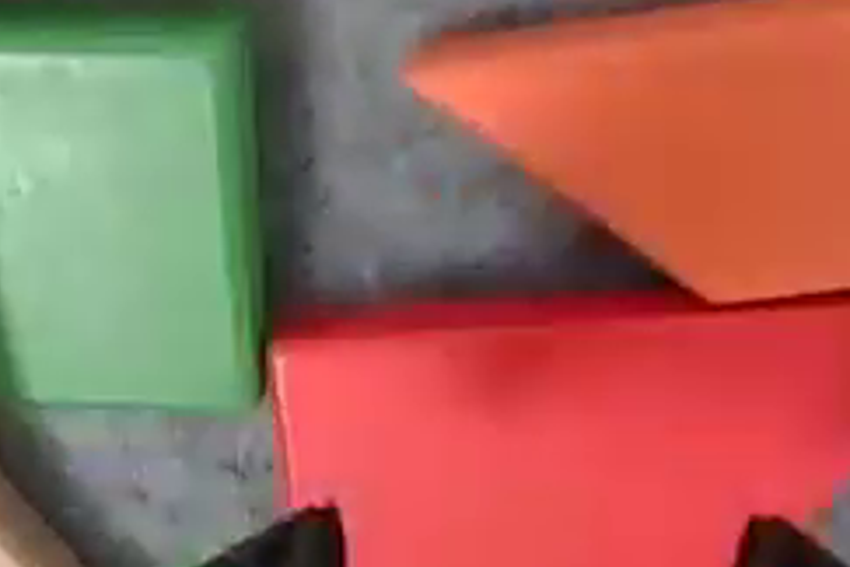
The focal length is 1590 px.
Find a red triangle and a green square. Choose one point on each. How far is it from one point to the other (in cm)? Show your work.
Red triangle: pixel (547, 470), depth ≈ 14.8 cm
Green square: pixel (78, 134), depth ≈ 13.5 cm
Difference across the image ≈ 5.1 cm
Depth difference = 14.8 - 13.5 = 1.3 cm
Total distance = √(difference across the image² + depth difference²) = √(5.1² + 1.3²) = 5.3 cm
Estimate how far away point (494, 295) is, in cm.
15.2
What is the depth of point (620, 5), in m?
0.140
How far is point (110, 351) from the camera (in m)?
0.144
